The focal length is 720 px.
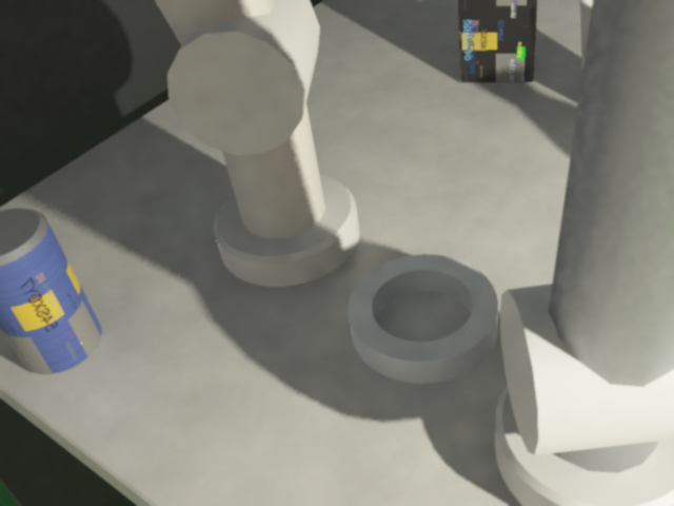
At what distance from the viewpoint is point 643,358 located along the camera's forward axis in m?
0.33

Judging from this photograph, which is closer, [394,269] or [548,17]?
[394,269]

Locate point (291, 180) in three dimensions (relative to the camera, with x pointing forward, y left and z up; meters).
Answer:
(0.574, 0.037, 0.058)

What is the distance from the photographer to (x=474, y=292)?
543 mm

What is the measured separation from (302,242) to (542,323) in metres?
0.27

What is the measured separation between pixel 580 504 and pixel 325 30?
76.2 cm

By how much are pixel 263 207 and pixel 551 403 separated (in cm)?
30.6

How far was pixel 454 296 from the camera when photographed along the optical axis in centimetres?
57.4

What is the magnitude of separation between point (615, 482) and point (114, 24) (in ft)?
2.48

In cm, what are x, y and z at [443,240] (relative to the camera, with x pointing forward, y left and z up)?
(62.9, -9.3, 1.1)

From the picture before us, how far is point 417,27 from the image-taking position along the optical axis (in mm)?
960

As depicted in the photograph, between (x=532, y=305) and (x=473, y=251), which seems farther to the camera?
(x=473, y=251)

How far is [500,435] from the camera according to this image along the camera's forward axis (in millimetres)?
437

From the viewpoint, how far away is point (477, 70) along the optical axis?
81.7 cm

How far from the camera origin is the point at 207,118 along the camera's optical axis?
516 millimetres

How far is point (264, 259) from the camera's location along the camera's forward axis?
0.59 meters
